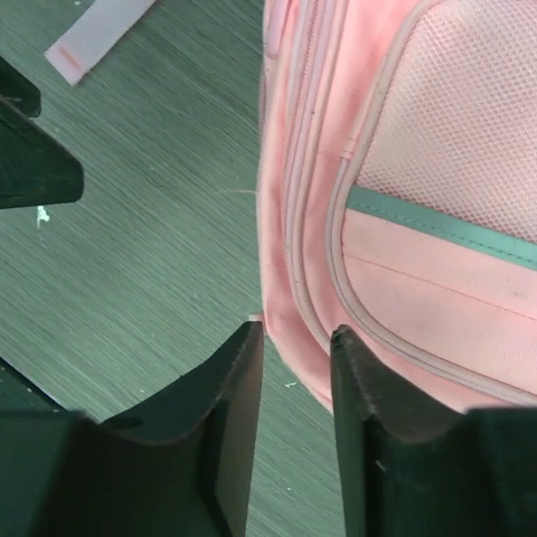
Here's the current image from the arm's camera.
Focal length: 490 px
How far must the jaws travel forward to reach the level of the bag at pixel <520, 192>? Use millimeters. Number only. 64
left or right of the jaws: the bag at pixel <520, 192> right
